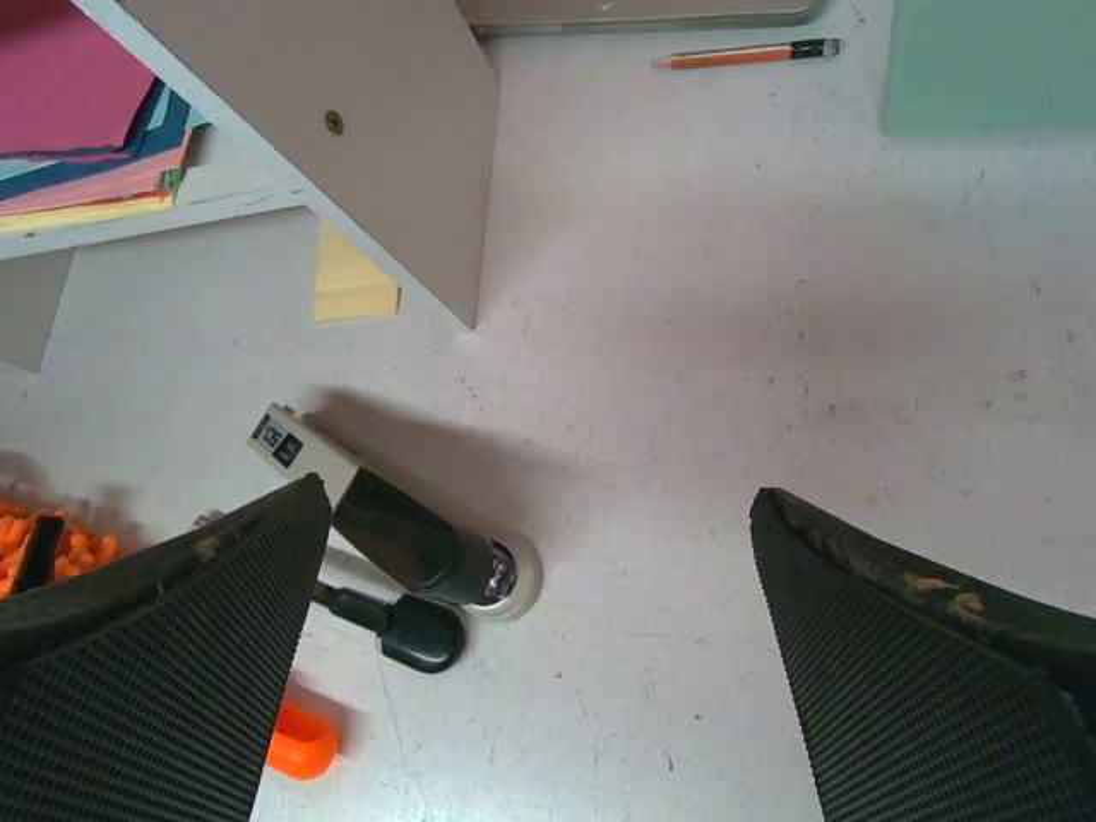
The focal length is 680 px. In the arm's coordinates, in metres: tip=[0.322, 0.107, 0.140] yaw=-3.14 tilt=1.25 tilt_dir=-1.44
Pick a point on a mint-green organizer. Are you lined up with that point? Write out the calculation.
Mint-green organizer: at (980, 67)
Going straight down, the gripper lands at: (660, 572)
Gap right in the image ≈ 0.131 m
Gap up in the image ≈ 0.165 m
Image right, in the arm's axes = (cos(yaw), sin(yaw)) = (cos(-3.14), sin(-3.14)) = (-1.000, -0.002)
Image up, in the arm's axes = (-sin(yaw), cos(yaw)) = (0.002, -1.000)
Move = gap right × image right + gap up × image up = 0.131 × (-1.000, -0.002) + 0.165 × (0.002, -1.000) = (-0.131, -0.165) m
Target = tip + move = (0.322, 0.107) + (-0.131, -0.165) = (0.191, -0.058) m
Distance to move = √((-0.131)² + (-0.165)²) = 0.211 m
Lined up (within 0.02 m)? 0.211 ≥ 0.02, so no
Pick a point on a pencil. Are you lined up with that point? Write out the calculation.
Pencil: at (800, 50)
Going straight down, the gripper lands at: (660, 572)
Gap right in the image ≈ 0.077 m
Gap up in the image ≈ 0.226 m
Image right, in the arm's axes = (cos(yaw), sin(yaw)) = (cos(-3.14), sin(-3.14)) = (-1.000, -0.002)
Image up, in the arm's axes = (-sin(yaw), cos(yaw)) = (0.002, -1.000)
Move = gap right × image right + gap up × image up = 0.077 × (-1.000, -0.002) + 0.226 × (0.002, -1.000) = (-0.077, -0.226) m
Target = tip + move = (0.322, 0.107) + (-0.077, -0.226) = (0.245, -0.119) m
Distance to move = √((-0.077)² + (-0.226)²) = 0.239 m
Lined up (within 0.02 m)? 0.239 ≥ 0.02, so no
